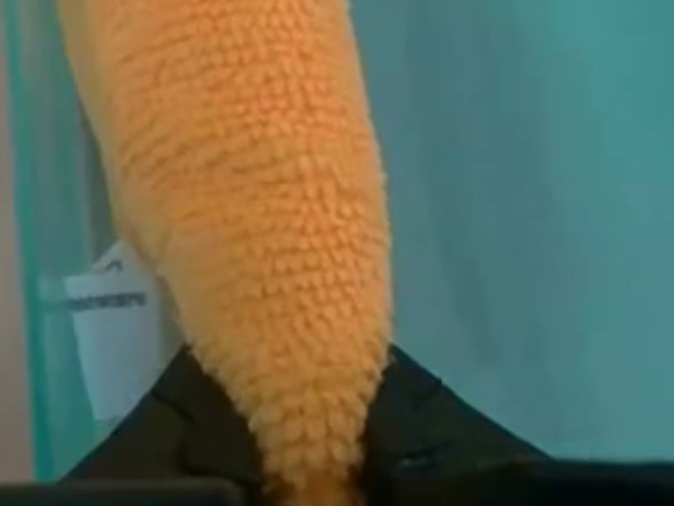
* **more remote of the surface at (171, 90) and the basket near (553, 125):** the basket near (553, 125)
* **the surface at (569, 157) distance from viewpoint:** 17.4 centimetres
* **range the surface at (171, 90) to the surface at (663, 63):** 13.2 centimetres
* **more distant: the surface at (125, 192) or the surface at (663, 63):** the surface at (663, 63)
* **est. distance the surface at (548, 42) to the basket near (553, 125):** 1.9 centimetres
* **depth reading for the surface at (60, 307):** 13.5 centimetres
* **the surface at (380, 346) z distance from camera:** 8.7 centimetres
